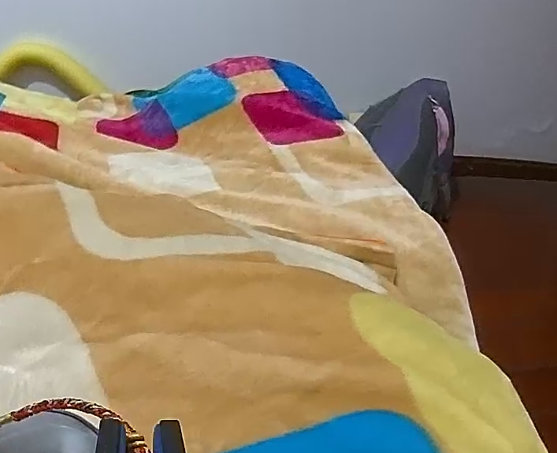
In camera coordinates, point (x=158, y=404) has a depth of 19 centimeters.
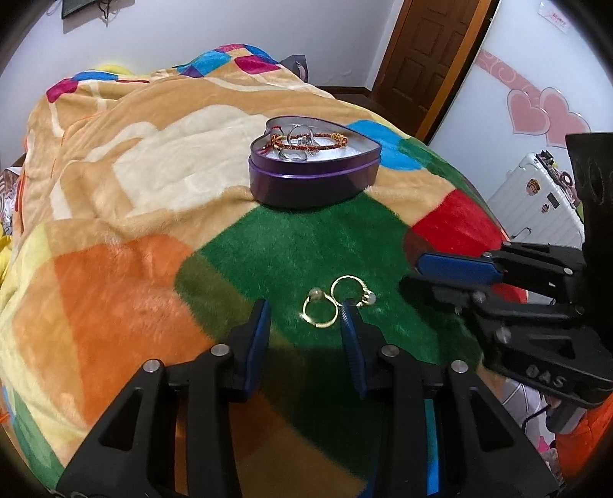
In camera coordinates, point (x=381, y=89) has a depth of 172 centimeters.
